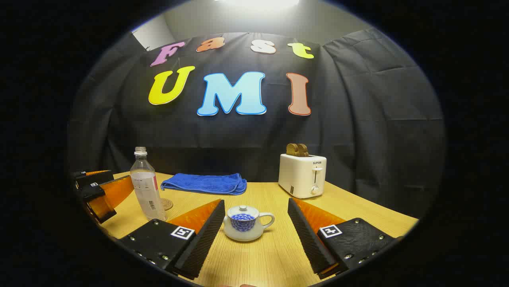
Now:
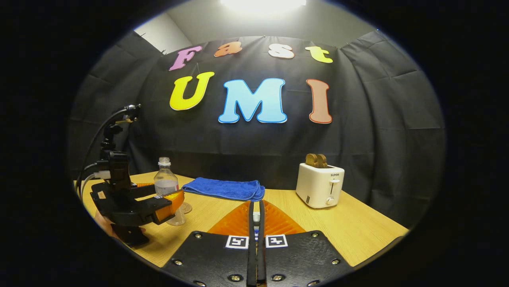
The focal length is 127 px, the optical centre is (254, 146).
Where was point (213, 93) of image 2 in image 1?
[192, 86]
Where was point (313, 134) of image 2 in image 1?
[293, 126]
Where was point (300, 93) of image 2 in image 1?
[279, 86]
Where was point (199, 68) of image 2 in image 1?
[180, 63]
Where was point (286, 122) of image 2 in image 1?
[265, 113]
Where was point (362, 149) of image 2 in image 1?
[343, 140]
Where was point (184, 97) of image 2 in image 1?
[163, 91]
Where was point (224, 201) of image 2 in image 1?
[205, 196]
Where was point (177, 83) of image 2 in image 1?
[157, 78]
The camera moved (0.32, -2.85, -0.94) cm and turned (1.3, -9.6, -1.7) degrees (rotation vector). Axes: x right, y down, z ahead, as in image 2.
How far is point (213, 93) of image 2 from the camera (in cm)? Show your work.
In image 1: (192, 86)
Lens distortion: too large to triangulate
Depth by eye ≈ 65.4 cm
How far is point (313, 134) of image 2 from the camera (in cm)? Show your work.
In image 1: (293, 126)
Lens distortion: small
Without the rotation = (293, 126) rotated by (-1.3, 9.6, 1.7) degrees = (318, 129)
Parallax in x = 318 - 313 = 5 px, too small to triangulate
Depth by eye ≈ 61.1 cm
